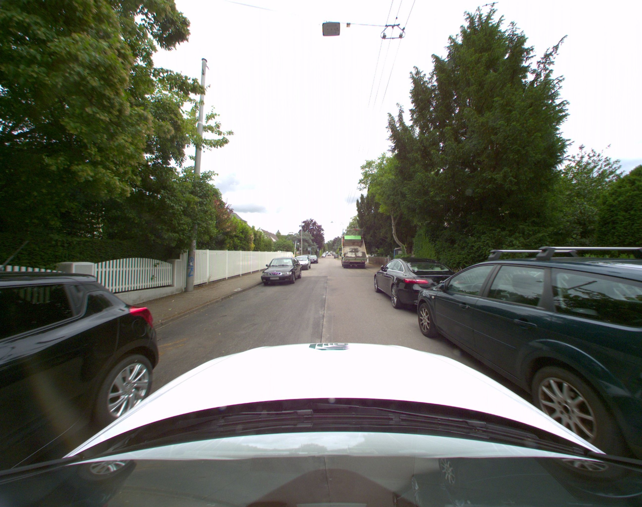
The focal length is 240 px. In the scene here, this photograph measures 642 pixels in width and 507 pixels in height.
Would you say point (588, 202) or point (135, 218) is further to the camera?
point (588, 202)

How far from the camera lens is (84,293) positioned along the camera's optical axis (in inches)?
83.6

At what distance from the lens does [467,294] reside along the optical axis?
3.33 metres

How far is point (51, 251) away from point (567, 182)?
17.9 meters

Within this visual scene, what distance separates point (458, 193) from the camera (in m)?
10.7

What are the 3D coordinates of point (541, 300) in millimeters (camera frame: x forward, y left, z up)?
(2833, -2546, -565)

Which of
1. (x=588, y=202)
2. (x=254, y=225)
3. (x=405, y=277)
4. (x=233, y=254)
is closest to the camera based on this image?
(x=405, y=277)

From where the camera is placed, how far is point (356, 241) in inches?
1064

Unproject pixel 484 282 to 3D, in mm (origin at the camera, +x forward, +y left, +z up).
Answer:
(3055, -2018, -380)

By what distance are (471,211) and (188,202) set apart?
475 inches

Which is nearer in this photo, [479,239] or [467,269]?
[467,269]

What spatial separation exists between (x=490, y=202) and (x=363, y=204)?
56.4 feet

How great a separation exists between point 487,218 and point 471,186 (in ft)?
4.79

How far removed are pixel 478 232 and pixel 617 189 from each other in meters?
3.89

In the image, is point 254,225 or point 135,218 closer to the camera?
point 135,218

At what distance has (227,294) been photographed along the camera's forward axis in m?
8.97

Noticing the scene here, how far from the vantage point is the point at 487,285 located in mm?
3018

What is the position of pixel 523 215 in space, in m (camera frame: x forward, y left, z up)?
(9.65, -7.94, 1.44)

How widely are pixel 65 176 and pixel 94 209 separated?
3568mm

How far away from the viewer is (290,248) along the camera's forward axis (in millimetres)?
38714

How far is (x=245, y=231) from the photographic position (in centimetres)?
1610

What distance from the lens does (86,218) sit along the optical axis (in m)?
6.74

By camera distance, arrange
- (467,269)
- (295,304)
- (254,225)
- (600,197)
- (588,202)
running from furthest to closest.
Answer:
(254,225) → (588,202) → (600,197) → (295,304) → (467,269)
